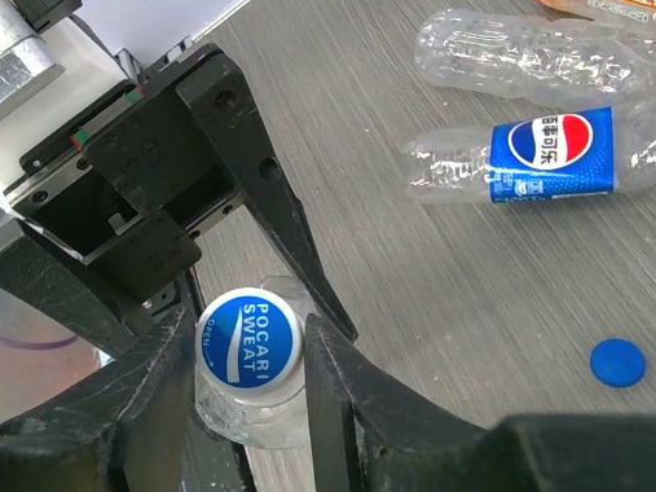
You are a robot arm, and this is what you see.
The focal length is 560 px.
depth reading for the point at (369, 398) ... 3.4 inches
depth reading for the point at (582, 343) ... 15.7 inches
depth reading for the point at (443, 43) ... 18.5 inches
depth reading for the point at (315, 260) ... 8.7 inches
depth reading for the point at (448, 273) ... 17.9 inches
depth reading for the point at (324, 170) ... 21.3 inches
